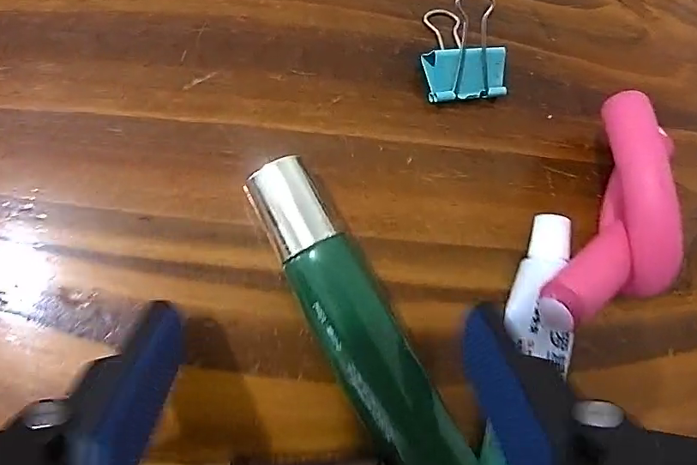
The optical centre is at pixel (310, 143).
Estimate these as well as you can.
Query: Measured from the camera, what are the coordinates of the pink knotted foam roller along x forward, y right, z down? Please use centimeters.
Result: (12.2, 8.4, 1.1)
